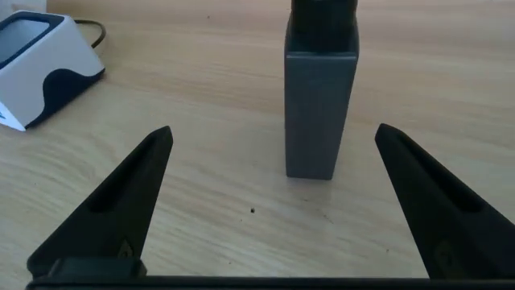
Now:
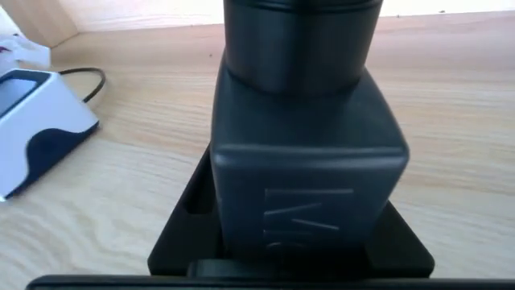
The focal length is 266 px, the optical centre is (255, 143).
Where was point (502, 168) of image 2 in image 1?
[446, 115]
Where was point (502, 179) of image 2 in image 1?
[445, 122]
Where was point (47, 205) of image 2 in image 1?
[65, 135]
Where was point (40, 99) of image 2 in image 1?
[55, 40]
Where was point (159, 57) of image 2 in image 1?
[157, 15]
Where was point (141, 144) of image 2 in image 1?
[147, 89]
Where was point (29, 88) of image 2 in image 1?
[43, 29]
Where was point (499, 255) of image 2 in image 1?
hidden
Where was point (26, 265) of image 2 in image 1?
[58, 179]
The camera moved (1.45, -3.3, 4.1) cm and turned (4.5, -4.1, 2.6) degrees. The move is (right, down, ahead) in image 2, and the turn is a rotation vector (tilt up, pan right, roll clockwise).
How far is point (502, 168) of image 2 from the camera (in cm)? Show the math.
In image 1: (446, 115)
Lens distortion: small
Corrected for the turn = (446, 115) rotated by (-4.5, 4.1, -2.6) degrees = (474, 126)
Parallax in y = 126 - 168 = -42 px
Pixels from centre = 126 - 143 = -17 px
Depth = (focal length * move down - pixels from centre * move ahead) / parallax = (266 * (-3.3) - (-17) * 4.1) / (-42) = (-877.8 - (-69.7)) / (-42) = -808.1 / (-42) = 19.2 cm
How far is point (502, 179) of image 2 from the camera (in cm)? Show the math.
In image 1: (445, 122)
Lens distortion: small
Corrected for the turn = (445, 122) rotated by (-4.5, 4.1, -2.6) degrees = (474, 133)
Parallax in y = 133 - 179 = -46 px
Pixels from centre = 133 - 143 = -10 px
Depth = (focal length * move down - pixels from centre * move ahead) / parallax = (266 * (-3.3) - (-10) * 4.1) / (-46) = (-877.8 - (-41)) / (-46) = -836.8 / (-46) = 18.2 cm
